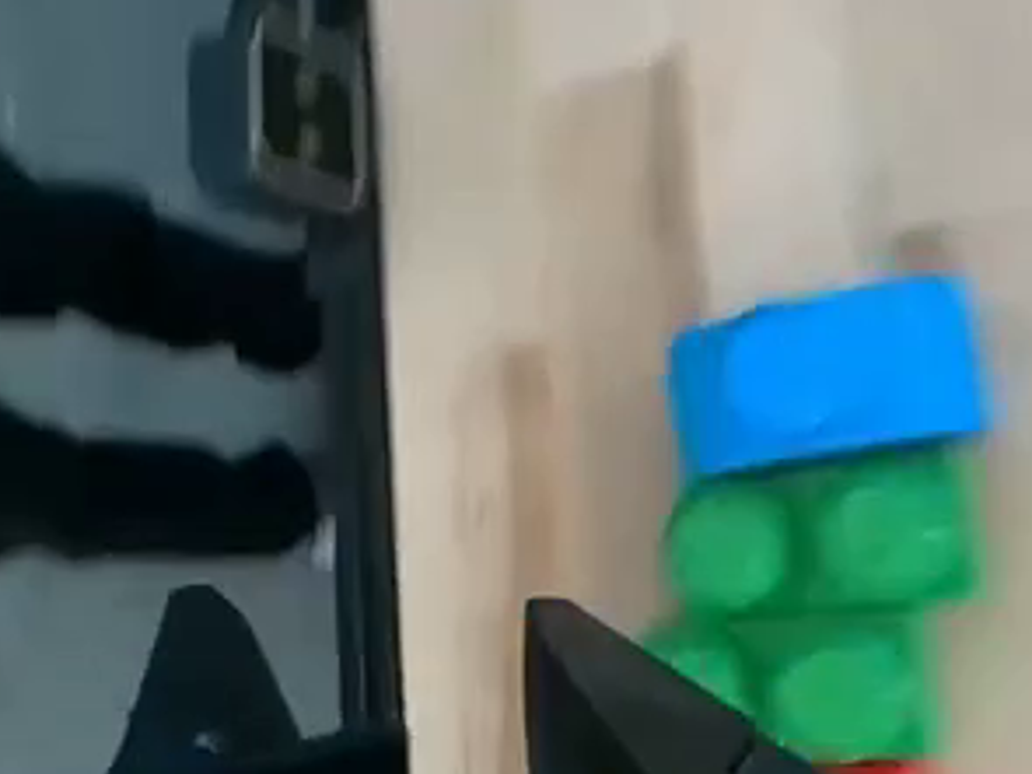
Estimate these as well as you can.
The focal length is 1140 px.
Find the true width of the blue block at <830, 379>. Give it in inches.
1.3

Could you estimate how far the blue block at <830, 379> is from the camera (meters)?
0.226

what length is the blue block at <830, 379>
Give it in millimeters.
62

